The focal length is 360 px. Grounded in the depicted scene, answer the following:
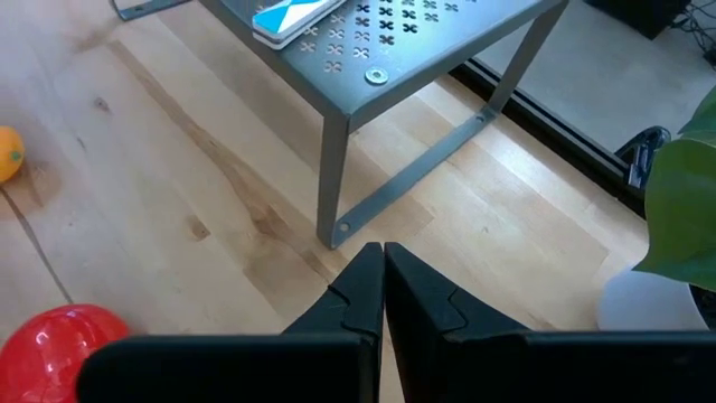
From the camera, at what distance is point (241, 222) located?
0.844 feet

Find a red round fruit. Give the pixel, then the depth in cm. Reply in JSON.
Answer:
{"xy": [62, 335], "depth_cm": 17.3}

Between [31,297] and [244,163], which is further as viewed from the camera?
[244,163]

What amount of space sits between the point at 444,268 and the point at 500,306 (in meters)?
0.045

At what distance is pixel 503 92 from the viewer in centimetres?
32.7

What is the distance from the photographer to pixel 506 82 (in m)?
0.319

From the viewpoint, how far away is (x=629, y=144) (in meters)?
0.325

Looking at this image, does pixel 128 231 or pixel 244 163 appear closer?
pixel 128 231

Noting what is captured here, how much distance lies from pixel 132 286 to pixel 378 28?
0.208 m

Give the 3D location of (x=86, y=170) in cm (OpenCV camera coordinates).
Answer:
(-19.6, -2.1, 26.2)

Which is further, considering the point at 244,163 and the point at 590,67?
the point at 590,67

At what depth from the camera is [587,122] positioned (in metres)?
1.636

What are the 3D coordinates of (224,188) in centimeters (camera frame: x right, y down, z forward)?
(-9.7, -0.9, 26.9)

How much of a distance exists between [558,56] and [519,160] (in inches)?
75.91

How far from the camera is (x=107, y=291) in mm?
221

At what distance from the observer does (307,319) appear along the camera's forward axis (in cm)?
6.3

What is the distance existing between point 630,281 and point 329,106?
8.61 inches

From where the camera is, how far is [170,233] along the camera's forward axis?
0.807 feet
